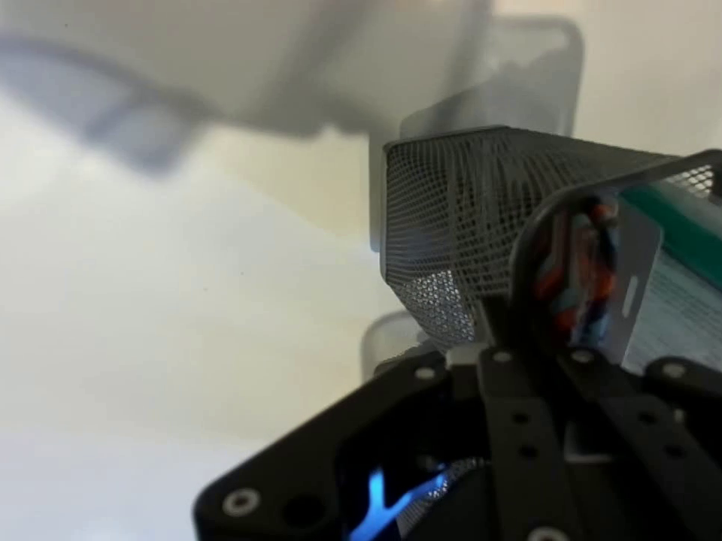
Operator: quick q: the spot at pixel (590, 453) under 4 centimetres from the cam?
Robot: No.
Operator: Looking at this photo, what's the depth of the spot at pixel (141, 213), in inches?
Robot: 9.3 inches or so.
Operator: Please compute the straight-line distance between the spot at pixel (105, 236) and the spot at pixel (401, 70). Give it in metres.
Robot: Straight line: 0.141 metres.
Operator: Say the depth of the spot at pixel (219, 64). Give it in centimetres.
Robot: 21.7 centimetres, roughly.
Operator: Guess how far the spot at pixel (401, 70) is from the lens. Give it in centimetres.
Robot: It's roughly 23.9 centimetres from the lens.
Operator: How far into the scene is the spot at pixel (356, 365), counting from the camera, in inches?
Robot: I'd estimate 12.4 inches.
